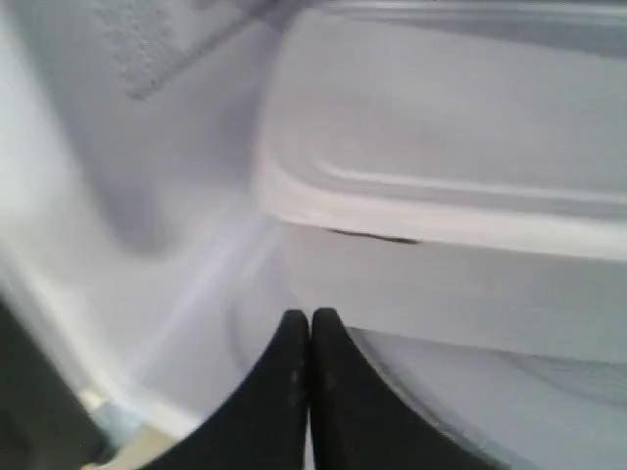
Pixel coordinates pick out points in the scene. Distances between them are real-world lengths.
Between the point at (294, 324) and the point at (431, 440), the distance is 4.4 centimetres.
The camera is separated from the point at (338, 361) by 9.0 centimetres.
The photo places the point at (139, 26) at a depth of 16.0 centimetres.
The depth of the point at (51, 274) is 14.2 centimetres.
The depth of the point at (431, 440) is 6.6 centimetres.
